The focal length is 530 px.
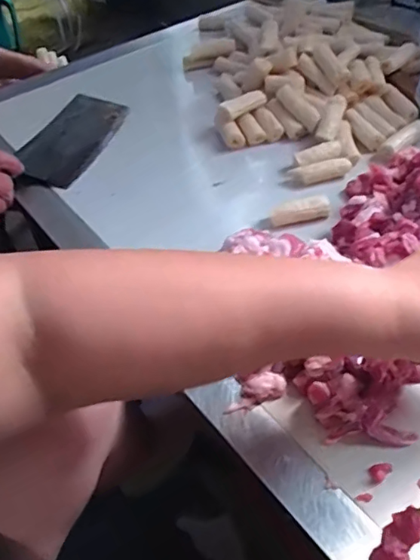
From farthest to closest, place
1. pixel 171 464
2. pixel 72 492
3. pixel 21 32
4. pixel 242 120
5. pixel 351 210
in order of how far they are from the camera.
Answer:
1. pixel 21 32
2. pixel 171 464
3. pixel 242 120
4. pixel 351 210
5. pixel 72 492

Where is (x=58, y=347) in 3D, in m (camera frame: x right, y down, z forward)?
(-0.073, 0.033, 0.264)

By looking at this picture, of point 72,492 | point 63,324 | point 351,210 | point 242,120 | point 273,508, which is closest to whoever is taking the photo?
point 63,324

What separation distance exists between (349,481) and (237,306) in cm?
16.1

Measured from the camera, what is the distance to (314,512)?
34.2cm

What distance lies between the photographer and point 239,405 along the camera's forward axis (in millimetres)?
396

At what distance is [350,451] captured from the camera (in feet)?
1.20

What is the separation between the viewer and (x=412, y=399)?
38.8cm

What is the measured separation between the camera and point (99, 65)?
2.526 ft

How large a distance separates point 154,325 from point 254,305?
2.14 inches

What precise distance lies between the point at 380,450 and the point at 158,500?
570 mm

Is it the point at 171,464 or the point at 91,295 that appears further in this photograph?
the point at 171,464

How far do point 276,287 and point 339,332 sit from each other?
0.149ft

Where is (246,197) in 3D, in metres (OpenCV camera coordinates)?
(0.044, -0.099, 0.646)

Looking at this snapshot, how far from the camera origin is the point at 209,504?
837 millimetres

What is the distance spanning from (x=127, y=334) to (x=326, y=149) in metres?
0.39

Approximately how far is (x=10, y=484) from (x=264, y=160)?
1.438 feet

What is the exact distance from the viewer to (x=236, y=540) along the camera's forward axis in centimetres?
81.2

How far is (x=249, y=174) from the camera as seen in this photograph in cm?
63.3

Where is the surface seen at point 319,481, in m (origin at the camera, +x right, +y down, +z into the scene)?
(0.074, 0.137, 0.355)

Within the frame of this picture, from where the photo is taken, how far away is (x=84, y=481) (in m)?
0.40

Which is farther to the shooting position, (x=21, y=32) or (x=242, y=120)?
(x=21, y=32)

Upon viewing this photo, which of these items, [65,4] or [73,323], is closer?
[73,323]
